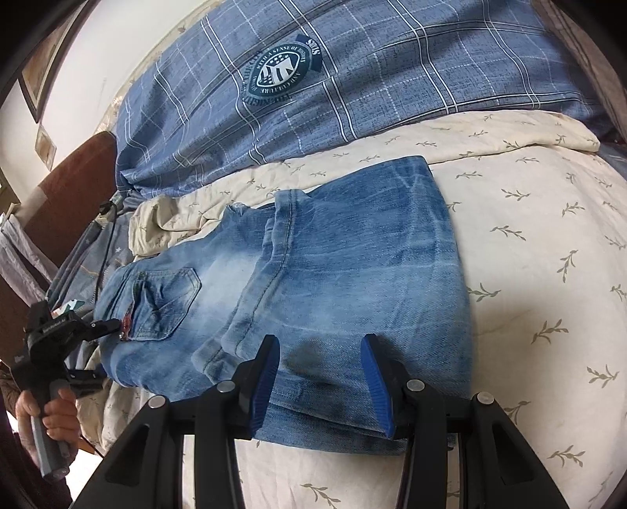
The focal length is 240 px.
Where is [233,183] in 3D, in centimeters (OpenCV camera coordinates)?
(-15.6, -17.1, 40.5)

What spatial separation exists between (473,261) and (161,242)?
469 mm

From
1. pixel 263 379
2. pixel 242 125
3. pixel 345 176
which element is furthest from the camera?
pixel 242 125

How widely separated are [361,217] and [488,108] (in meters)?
0.284

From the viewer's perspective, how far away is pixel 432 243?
0.129 metres

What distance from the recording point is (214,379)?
5.45 inches

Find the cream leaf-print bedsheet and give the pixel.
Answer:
(548, 234)

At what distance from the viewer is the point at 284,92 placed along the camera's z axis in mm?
297

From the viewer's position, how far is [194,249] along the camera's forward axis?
0.911 ft

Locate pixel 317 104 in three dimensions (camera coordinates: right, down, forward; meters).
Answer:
(-0.001, -0.258, 0.296)

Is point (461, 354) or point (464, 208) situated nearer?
point (461, 354)

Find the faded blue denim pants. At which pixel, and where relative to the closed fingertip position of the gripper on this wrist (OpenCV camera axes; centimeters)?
(333,275), offset (0.9, -3.7, 3.2)

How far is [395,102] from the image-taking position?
0.867 ft

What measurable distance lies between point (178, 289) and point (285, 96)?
325 mm

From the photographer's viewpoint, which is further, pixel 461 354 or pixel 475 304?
pixel 475 304

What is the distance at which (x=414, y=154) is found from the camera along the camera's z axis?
0.230 m

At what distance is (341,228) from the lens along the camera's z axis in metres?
0.171

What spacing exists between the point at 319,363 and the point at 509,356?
10.7cm

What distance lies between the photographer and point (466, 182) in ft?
0.567
